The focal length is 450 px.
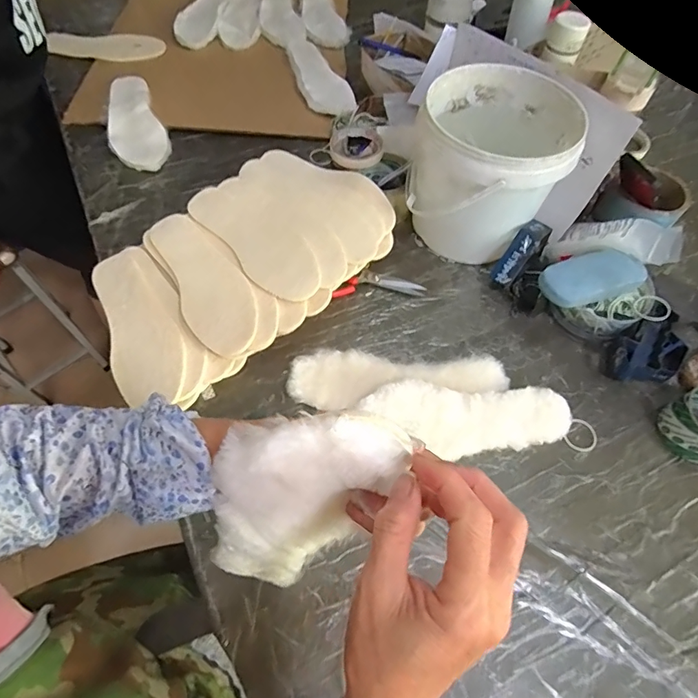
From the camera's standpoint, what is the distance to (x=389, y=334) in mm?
629

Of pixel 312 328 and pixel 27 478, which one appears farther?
pixel 312 328

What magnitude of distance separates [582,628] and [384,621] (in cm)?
36.3

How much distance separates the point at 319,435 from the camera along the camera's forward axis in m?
0.248

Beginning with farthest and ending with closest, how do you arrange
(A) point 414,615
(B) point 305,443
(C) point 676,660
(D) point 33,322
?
(D) point 33,322 → (C) point 676,660 → (B) point 305,443 → (A) point 414,615

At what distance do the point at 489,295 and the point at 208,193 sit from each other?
444mm

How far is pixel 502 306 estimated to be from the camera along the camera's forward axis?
661mm

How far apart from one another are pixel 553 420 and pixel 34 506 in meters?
0.528

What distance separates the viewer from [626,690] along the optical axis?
0.431 meters

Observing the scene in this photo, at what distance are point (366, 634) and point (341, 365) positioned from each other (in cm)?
37.9

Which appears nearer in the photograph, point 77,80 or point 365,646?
point 365,646

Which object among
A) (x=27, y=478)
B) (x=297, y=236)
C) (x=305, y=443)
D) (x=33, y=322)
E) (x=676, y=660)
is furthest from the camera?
(x=33, y=322)

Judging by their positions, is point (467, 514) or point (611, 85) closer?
point (467, 514)

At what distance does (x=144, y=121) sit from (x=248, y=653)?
0.820m

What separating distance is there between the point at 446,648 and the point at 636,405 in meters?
0.520

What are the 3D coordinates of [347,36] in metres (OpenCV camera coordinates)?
(-0.002, -0.684, 0.992)

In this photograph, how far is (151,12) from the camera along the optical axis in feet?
3.253

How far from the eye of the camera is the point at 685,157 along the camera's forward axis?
837 millimetres

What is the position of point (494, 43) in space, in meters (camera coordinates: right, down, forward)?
(0.211, -0.443, 0.656)

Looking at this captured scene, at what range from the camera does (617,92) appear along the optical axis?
2.059 feet

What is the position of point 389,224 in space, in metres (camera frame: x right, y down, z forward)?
(0.058, -0.179, 0.653)

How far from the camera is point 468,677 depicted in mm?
433

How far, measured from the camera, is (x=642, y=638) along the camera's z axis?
0.449 m
